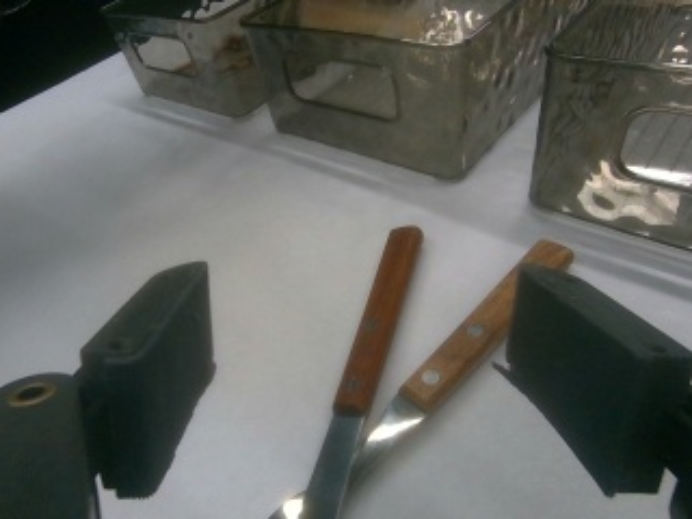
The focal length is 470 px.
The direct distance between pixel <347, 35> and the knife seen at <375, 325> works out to 14.9 cm.
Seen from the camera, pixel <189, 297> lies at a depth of 8.2 cm.
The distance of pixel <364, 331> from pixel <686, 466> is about 12.9 cm.
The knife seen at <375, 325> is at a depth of 19.1 cm.
